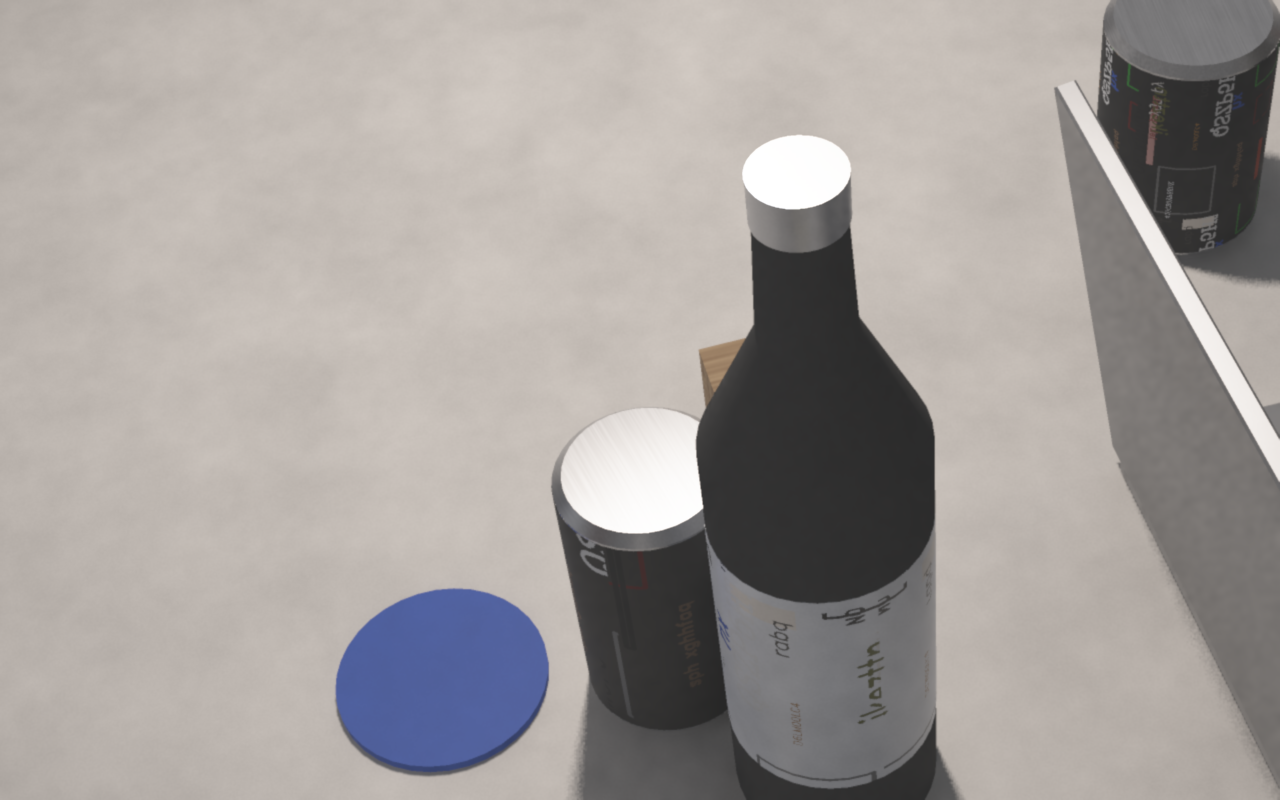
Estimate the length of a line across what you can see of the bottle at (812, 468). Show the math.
Real size ≈ 7.4 cm
Edge pixels: (698, 470), (934, 466)
Size in the image = √((934 - 698)² + (470 - 466)²) = 236 px
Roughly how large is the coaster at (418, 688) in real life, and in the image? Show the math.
Real size ≈ 8.5 cm
Edge pixels: (342, 717), (543, 642)
Size in the image = √((543 - 342)² + (717 - 642)²) = 215 px
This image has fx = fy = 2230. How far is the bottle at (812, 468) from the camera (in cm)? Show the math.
Depth = focal length × real size / size in the image = 2230 × 7.4 / 236 = 69.9 cm
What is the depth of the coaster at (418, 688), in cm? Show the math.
Depth = focal length × real size / size in the image = 2230 × 8.5 / 215 = 88.2 cm
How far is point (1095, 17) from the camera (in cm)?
111.8
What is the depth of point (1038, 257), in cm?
101.1
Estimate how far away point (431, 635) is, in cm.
89.8
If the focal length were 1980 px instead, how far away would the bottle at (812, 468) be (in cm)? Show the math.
Depth = focal length × real size / size in the image = 1980 × 7.4 / 236 = 62.1 cm
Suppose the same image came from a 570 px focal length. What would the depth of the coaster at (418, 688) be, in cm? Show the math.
Depth = focal length × real size / size in the image = 570 × 8.5 / 215 = 22.5 cm
